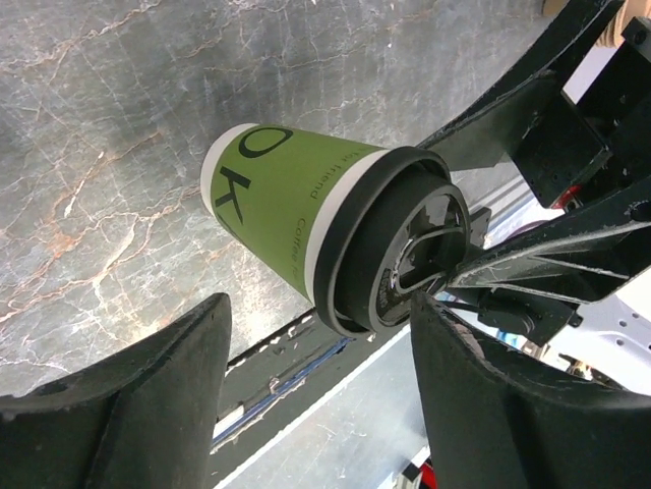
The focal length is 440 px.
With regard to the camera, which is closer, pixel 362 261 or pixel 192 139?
pixel 362 261

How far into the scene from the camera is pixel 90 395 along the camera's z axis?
67 mm

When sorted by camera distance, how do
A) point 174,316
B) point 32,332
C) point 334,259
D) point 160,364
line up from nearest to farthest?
point 160,364, point 334,259, point 32,332, point 174,316

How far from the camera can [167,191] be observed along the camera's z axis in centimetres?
22.6

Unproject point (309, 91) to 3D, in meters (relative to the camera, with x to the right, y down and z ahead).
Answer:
(-0.010, -0.093, 0.269)

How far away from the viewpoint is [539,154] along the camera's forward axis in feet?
0.81

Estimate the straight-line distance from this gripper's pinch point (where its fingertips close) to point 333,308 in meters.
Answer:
0.02

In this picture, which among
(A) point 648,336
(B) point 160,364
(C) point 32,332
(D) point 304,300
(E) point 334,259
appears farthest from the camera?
(A) point 648,336

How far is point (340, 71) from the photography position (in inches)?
11.04

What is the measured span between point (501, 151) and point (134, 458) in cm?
24.5

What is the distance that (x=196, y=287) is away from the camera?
0.27m

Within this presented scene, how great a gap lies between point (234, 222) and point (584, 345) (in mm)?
343

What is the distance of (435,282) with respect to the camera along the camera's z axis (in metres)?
0.20

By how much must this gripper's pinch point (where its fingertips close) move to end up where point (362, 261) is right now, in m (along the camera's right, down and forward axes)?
(0.016, -0.013, 0.013)

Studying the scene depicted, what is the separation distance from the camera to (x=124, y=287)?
0.755 feet

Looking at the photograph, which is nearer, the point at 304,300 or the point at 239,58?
the point at 239,58

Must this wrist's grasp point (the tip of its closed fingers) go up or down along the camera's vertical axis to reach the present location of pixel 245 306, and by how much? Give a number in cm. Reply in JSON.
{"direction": "down", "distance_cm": 2.4}

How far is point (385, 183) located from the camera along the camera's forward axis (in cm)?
16.3

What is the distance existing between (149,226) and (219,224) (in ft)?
0.14

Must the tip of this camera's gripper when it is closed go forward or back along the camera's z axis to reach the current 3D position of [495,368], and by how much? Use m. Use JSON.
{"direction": "back", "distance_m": 0.066}

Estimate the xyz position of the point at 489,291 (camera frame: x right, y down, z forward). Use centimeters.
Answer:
(16.7, 4.8, 44.8)

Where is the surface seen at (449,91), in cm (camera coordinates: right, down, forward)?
(10.9, -13.5, 38.6)

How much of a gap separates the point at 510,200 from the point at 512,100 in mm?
426

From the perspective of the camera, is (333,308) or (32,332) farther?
(32,332)

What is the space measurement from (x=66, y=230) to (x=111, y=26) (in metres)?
0.09

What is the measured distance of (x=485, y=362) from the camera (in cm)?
8.7
